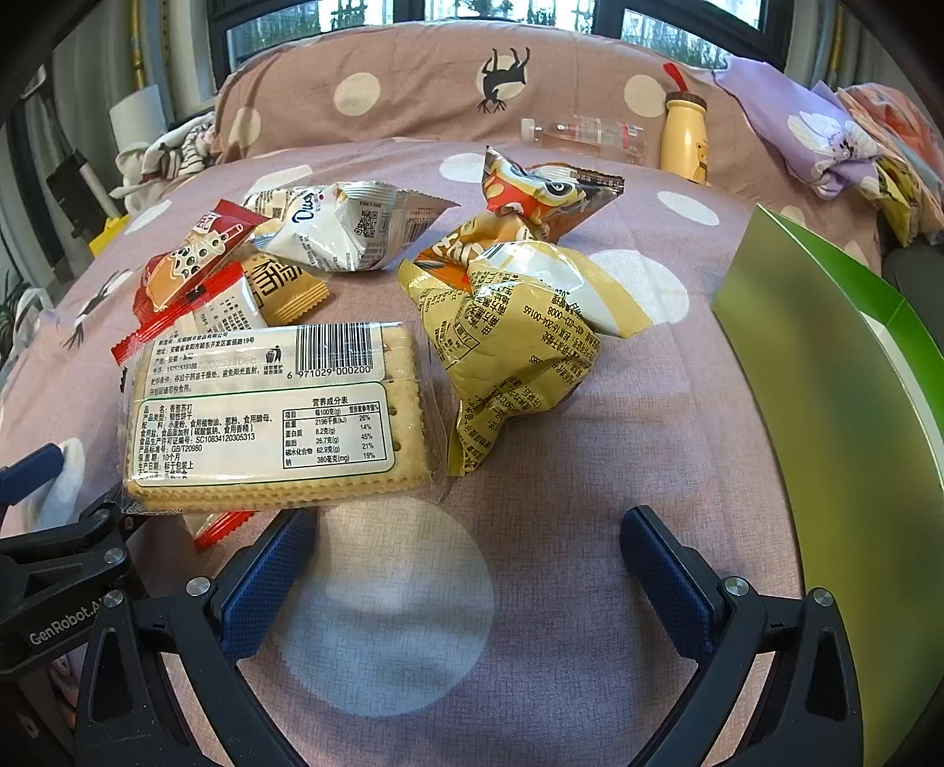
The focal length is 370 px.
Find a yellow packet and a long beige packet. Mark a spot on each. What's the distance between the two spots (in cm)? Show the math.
Yellow packet: at (513, 347), depth ~ 9.2 cm
Long beige packet: at (306, 413), depth ~ 9.9 cm
Gap across the image ~ 6.1 cm
Depth gap = 9.9 - 9.2 = 0.7 cm
Distance = sqrt(gap across the image**2 + depth gap**2) = sqrt(6.1**2 + 0.7**2) = 6.1 cm
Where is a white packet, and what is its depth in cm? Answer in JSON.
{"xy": [346, 225], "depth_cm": 13.9}
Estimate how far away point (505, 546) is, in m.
0.102
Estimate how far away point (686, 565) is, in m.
0.071
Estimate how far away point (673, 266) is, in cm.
19.7
